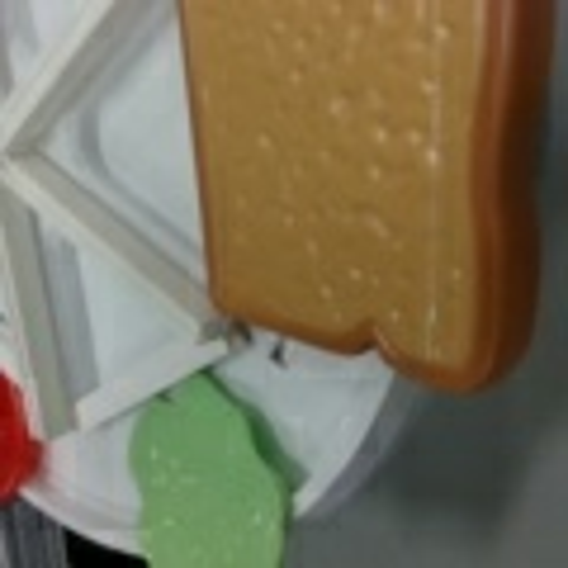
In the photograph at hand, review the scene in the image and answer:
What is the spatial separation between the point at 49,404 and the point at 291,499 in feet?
0.30

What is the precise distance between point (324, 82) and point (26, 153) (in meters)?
0.11

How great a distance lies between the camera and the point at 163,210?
0.19 m

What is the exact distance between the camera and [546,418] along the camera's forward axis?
9.55 inches

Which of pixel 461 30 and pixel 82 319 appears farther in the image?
pixel 82 319

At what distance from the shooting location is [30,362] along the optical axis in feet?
0.73

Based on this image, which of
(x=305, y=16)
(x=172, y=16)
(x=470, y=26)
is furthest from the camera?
(x=172, y=16)

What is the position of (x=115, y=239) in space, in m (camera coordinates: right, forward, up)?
(-0.050, 0.187, 0.018)

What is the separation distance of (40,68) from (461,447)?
18.6 cm

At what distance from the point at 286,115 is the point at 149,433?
119 mm

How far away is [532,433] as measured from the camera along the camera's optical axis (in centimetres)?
24.7

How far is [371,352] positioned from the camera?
0.526ft

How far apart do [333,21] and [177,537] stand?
15.5 cm

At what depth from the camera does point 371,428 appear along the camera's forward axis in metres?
0.16

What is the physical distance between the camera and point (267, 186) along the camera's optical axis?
0.15 m

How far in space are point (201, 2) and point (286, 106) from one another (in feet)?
0.10

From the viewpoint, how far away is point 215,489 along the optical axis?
0.20 m

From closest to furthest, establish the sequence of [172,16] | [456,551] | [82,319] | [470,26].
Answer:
[470,26] < [172,16] < [82,319] < [456,551]

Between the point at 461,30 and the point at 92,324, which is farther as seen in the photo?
the point at 92,324

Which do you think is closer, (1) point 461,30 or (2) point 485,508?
(1) point 461,30

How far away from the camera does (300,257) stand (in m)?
0.15

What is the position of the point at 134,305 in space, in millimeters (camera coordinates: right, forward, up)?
(-51, 214, 0)

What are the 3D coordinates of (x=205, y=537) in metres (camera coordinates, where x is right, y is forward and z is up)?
(-0.029, 0.207, -0.066)
